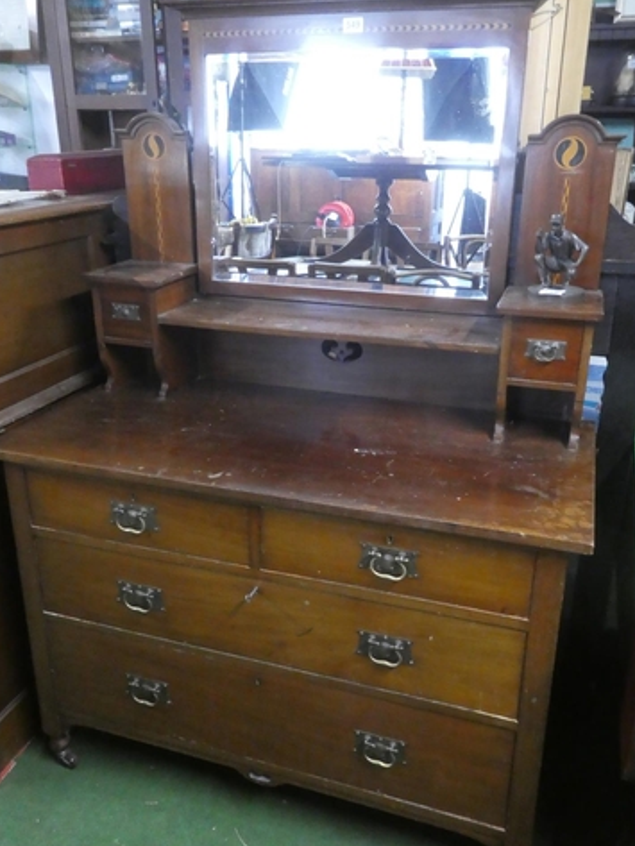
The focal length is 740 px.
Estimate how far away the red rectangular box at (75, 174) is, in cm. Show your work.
Edges: (27, 176), (123, 169)
Actual size ~ 23.1 cm
Size in the image = sqrt((123 - 27)**2 + (176 - 169)**2) = 96 px
Distance from the camera = focal length * actual size / size in the image = 740 * 23.1 / 96 = 178.1 cm
